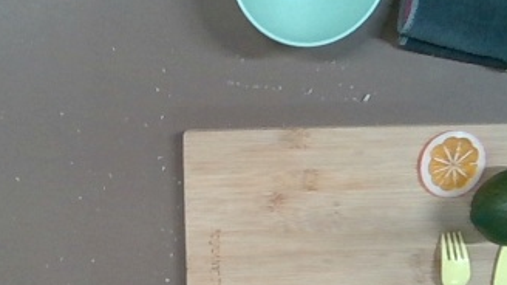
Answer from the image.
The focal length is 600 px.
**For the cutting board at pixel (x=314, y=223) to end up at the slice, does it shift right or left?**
Right.

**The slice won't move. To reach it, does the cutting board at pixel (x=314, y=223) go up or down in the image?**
Up.

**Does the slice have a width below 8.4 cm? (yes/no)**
Yes.

